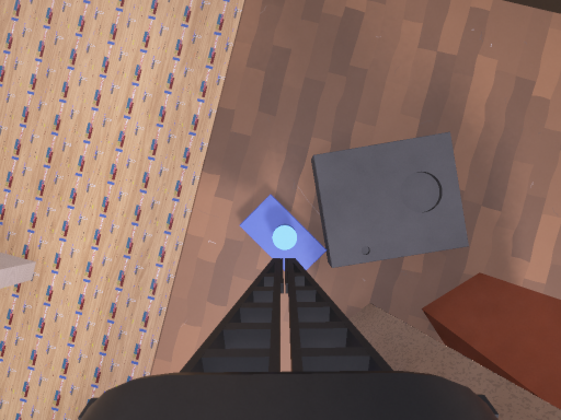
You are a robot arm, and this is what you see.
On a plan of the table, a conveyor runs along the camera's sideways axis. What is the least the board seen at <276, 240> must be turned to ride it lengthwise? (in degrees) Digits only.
45
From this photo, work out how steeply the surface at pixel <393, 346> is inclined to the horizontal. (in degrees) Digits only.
90
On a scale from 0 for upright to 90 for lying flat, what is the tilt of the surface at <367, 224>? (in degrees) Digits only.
90
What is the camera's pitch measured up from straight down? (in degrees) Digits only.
2
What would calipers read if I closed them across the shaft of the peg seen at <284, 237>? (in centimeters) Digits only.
2
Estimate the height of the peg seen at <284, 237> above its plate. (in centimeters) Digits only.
2
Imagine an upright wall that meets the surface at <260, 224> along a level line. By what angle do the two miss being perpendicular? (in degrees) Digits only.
0
